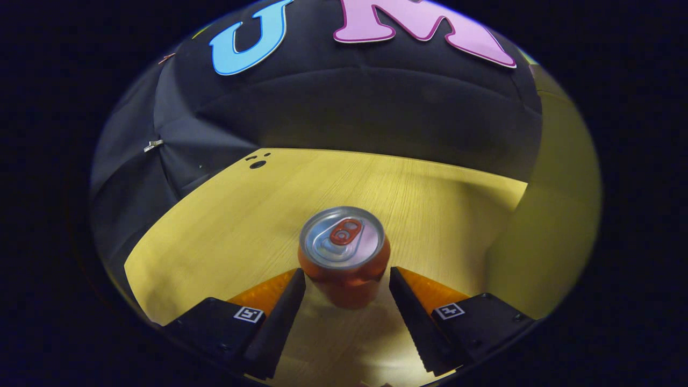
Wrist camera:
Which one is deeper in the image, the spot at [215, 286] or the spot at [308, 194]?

The spot at [308, 194].

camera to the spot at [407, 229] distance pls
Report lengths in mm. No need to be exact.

239 millimetres.

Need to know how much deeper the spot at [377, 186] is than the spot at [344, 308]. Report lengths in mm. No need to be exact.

191 millimetres.

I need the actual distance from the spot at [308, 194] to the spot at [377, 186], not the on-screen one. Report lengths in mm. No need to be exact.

139 millimetres.

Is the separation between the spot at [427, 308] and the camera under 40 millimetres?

No.

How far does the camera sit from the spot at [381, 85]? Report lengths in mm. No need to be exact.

270 millimetres.

